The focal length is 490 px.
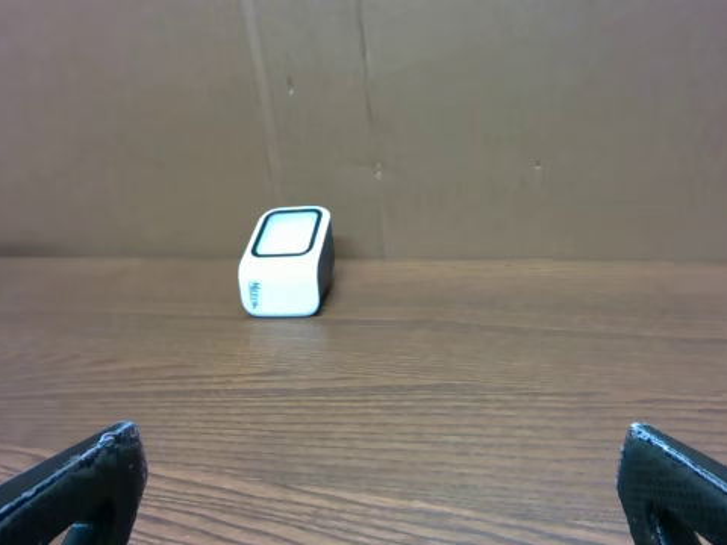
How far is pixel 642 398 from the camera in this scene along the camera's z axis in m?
0.37

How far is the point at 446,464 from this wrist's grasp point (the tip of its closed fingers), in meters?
0.26

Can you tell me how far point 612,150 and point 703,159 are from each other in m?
0.09

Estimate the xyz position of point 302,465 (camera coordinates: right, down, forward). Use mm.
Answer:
(-43, 137, 349)

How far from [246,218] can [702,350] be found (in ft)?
1.86

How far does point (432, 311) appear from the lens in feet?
1.73

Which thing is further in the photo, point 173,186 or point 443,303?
point 173,186

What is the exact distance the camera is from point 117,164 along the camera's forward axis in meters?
0.73

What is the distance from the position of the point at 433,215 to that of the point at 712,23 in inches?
13.65

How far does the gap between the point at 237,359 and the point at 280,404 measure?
0.308 ft

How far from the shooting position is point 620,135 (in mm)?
531

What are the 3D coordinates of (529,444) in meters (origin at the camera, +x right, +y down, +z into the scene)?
(0.117, 0.121, 0.342)

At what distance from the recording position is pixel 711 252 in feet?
1.82

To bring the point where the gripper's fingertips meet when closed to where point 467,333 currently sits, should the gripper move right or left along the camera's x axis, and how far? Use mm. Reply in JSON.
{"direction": "right", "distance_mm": 100}

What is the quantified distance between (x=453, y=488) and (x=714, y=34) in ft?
1.64

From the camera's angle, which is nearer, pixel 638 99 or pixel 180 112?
pixel 638 99

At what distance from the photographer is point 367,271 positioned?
640 mm

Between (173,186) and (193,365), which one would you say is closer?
(193,365)

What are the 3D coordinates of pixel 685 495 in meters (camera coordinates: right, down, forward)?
(0.049, 0.034, 0.073)

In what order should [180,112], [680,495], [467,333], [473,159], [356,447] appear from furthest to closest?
[180,112] → [473,159] → [467,333] → [356,447] → [680,495]

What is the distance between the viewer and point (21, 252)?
0.86 m

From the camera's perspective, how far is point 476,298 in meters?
0.54

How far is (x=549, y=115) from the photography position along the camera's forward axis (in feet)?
1.78

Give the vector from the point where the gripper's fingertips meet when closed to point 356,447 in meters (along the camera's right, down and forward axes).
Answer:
(-0.008, 0.093, 0.265)

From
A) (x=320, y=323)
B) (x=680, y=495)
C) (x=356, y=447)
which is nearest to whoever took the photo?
(x=680, y=495)

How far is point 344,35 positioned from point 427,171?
0.19 meters

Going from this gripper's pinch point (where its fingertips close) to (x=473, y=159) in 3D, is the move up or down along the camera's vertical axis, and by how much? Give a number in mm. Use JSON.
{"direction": "up", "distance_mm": 170}
